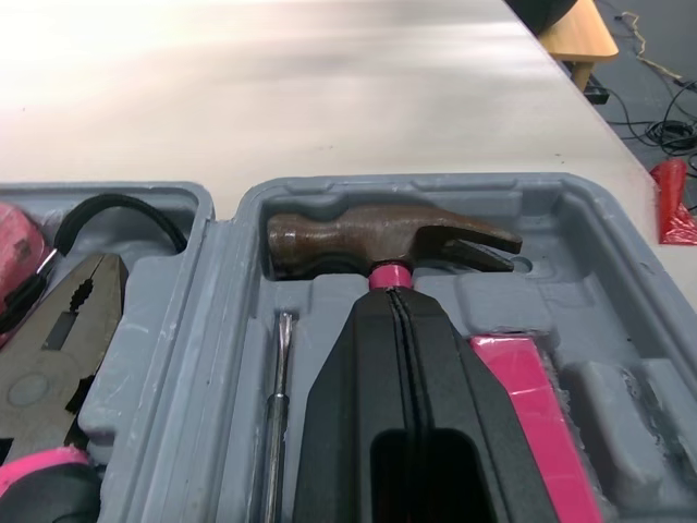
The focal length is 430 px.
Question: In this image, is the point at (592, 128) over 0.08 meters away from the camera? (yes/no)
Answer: Yes

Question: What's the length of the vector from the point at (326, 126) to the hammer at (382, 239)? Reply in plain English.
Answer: The Euclidean distance from the point at (326, 126) to the hammer at (382, 239) measures 0.099 meters.

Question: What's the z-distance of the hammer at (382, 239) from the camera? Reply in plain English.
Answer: The range from the camera to the hammer at (382, 239) is 0.130 meters.

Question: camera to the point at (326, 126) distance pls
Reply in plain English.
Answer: The camera is separated from the point at (326, 126) by 0.207 meters.

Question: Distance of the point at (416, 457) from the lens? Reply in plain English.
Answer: The point at (416, 457) appears at a camera distance of 0.060 meters.

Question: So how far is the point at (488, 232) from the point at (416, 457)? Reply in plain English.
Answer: The distance separating the point at (488, 232) and the point at (416, 457) is roughly 0.086 meters.

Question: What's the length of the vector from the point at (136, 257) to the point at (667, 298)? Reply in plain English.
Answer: The vector from the point at (136, 257) to the point at (667, 298) has a length of 0.151 meters.

